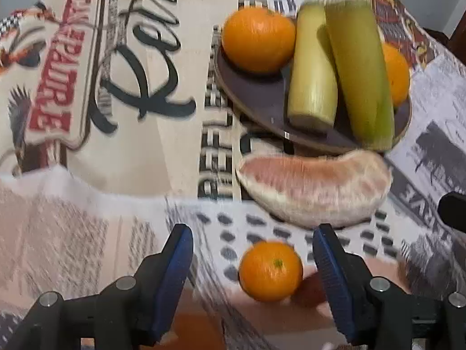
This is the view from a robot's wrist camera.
1. To pick up the small orange, how wide is it across, in cm? No need to be exact. Number only.
3
2. Check which of the dark round plate and the peeled pomelo segment is farther from the camera.
dark round plate
3. How far away from the viewer does the small orange sit, in cm? No need to be exact. Number only.
13
4. Estimate how far the dark round plate at column 254, row 99 lies from the small orange at column 271, row 270 in the physical scene. Report lengths in cm. No need to be exact. Number only.
14
